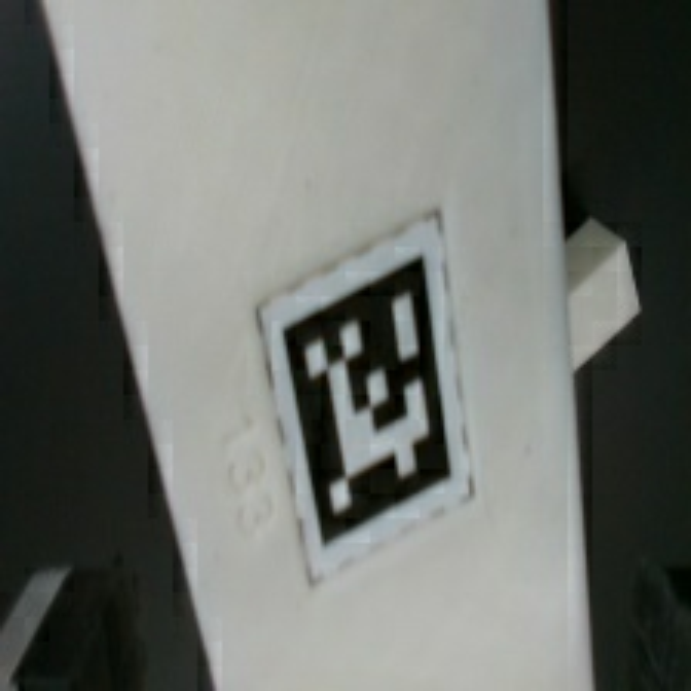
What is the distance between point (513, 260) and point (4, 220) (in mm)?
241

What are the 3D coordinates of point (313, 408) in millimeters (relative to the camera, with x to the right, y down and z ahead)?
(-5, 5, 66)

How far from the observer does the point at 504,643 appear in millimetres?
75

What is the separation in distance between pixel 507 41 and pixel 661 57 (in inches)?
8.33

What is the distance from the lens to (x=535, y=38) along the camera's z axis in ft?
0.20

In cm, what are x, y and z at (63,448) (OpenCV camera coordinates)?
(-14.4, 3.1, 24.5)

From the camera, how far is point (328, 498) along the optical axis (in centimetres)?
6.8

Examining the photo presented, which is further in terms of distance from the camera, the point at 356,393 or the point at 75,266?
the point at 75,266

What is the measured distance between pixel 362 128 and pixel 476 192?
0.051 ft

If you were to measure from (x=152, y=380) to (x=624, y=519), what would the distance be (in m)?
0.28

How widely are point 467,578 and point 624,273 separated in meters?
0.17

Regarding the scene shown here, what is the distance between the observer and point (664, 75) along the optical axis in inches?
8.87

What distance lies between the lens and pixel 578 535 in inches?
2.91

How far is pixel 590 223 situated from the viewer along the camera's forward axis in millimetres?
233

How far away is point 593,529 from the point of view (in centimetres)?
27.0

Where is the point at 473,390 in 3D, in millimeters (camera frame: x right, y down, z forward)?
(17, 4, 67)

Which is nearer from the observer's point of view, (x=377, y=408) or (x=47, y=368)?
(x=377, y=408)

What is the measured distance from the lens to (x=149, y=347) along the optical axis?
0.06 m

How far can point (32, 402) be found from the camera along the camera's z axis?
0.787 ft

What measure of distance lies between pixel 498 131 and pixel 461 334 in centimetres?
1.5

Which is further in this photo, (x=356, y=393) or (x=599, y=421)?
(x=599, y=421)
